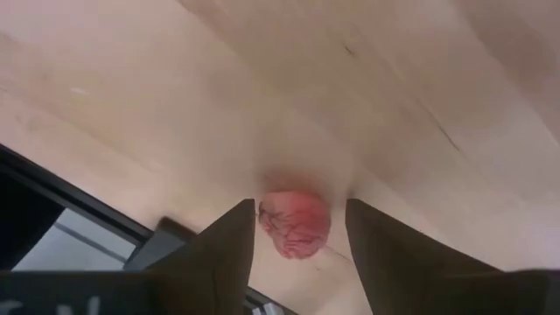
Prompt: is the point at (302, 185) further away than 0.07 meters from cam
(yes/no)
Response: yes

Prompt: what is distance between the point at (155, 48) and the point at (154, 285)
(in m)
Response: Somewhere around 0.073 meters.

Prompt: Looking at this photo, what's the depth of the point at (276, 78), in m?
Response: Its depth is about 0.084 meters.

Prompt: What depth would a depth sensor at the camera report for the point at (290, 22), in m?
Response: It's 0.074 meters away.

